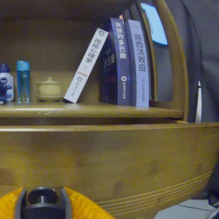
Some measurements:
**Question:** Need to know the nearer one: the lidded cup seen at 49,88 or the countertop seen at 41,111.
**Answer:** The countertop is nearer the lens.

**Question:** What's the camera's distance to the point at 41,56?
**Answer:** Its depth is about 21.1 inches.

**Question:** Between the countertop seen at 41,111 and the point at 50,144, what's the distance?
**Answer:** Close to 3.7 inches.

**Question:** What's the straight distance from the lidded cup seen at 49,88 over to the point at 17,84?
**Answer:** Straight line: 4.0 inches.

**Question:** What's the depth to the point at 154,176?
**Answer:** About 7.3 inches.

